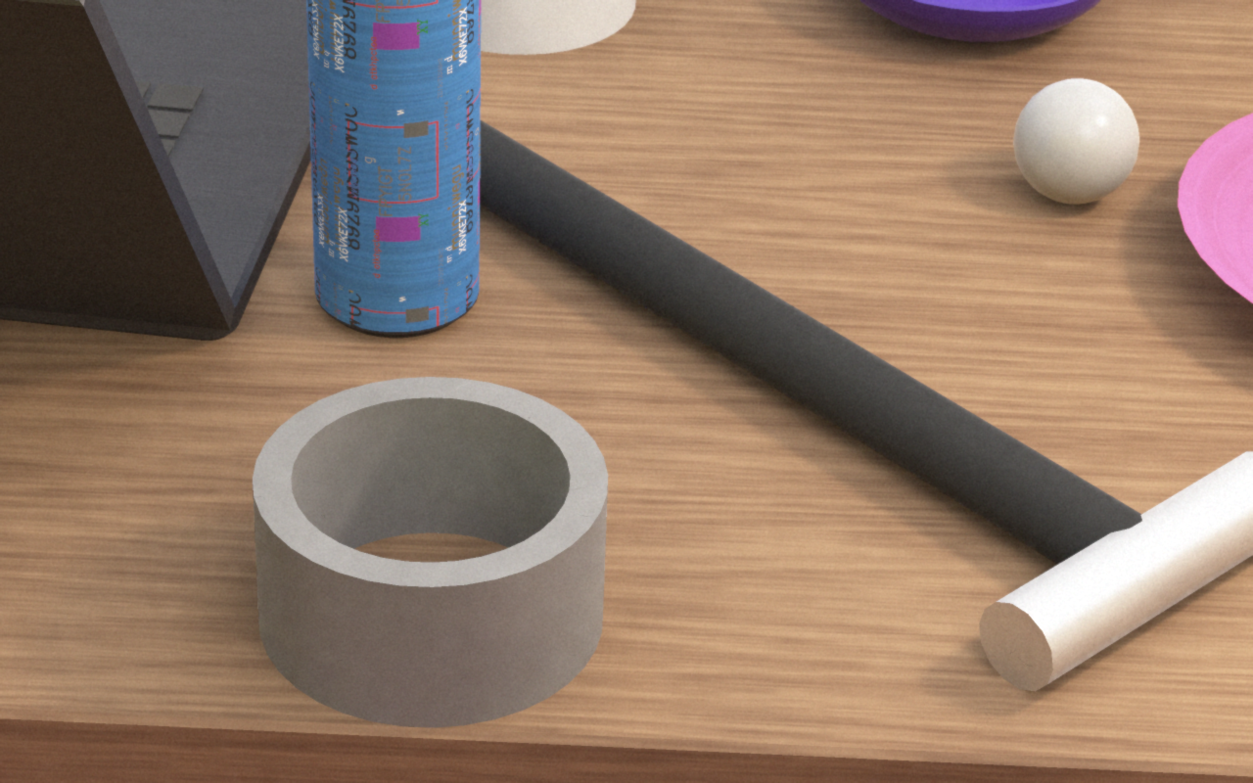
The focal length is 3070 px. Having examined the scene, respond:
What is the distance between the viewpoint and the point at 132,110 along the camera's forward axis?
82.2cm

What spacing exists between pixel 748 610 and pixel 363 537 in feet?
0.373

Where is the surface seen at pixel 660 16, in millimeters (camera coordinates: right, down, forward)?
(13, -143, 1165)

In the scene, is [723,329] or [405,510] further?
[723,329]

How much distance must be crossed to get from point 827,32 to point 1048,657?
0.390 m

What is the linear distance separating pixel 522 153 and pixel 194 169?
0.112 metres

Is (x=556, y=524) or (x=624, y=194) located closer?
(x=556, y=524)

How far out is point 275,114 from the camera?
1069 mm

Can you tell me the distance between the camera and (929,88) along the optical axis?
1.125m

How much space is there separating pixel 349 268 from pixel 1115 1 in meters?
0.374

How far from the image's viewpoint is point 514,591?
805 millimetres

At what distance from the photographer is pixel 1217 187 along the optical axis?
103.6 cm

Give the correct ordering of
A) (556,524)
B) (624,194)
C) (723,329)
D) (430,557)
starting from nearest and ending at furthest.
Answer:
(556,524) < (430,557) < (723,329) < (624,194)

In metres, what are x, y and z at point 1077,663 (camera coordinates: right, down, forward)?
(0.124, 0.074, 0.840)

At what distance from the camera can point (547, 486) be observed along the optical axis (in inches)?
33.99

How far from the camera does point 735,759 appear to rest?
82.3cm

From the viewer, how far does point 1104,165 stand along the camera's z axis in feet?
3.395
